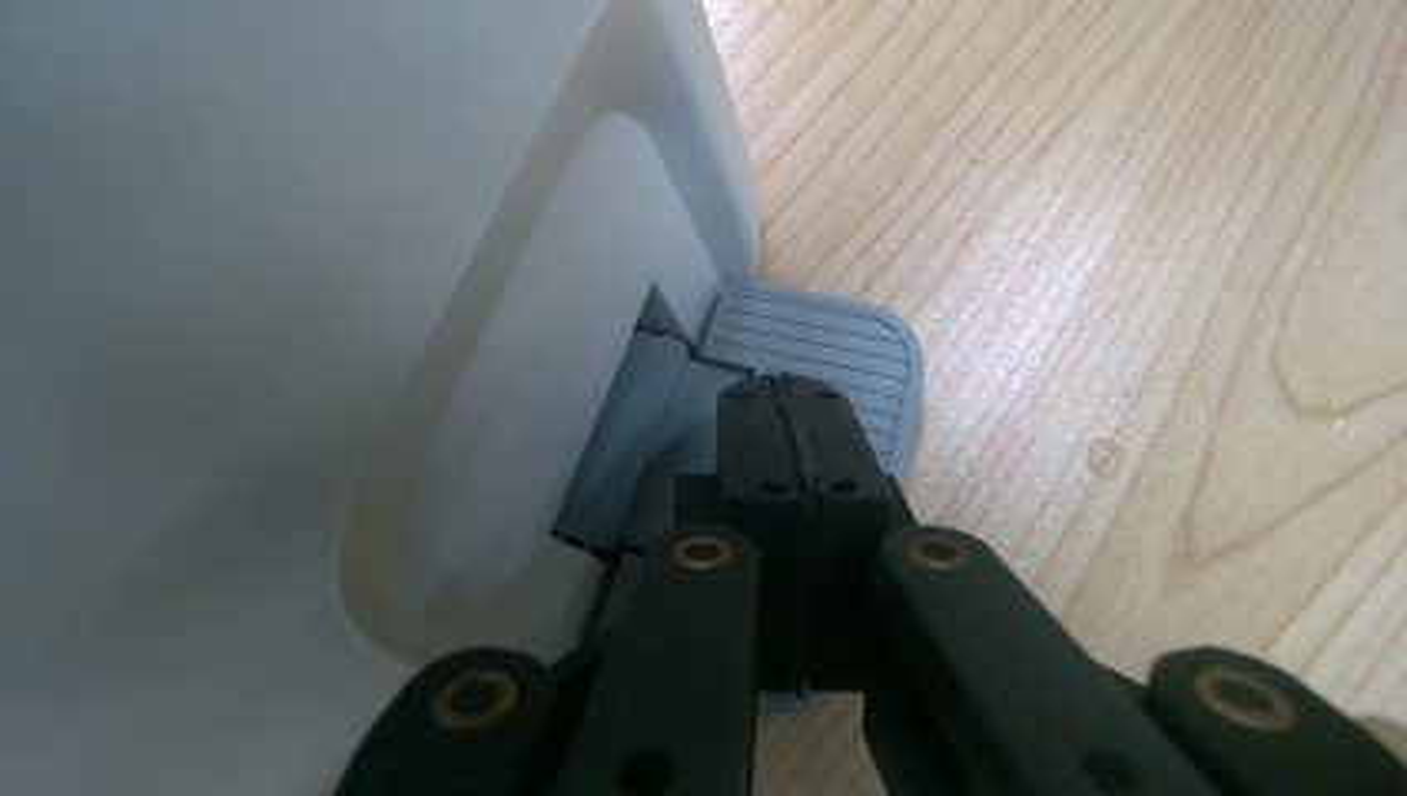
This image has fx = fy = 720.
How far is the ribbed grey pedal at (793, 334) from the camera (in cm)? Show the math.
Real span ≈ 3.9 cm
Edge pixels: (724, 293), (921, 411)
Apparent span = sqrt((921 - 724)^2 + (411 - 293)^2) = 230 px
Distance from the camera = focal length * real span / apparent span = 720 * 3.9 / 230 = 12.2 cm
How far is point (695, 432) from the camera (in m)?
0.101
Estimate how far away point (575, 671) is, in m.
0.061
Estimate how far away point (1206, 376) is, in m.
0.112
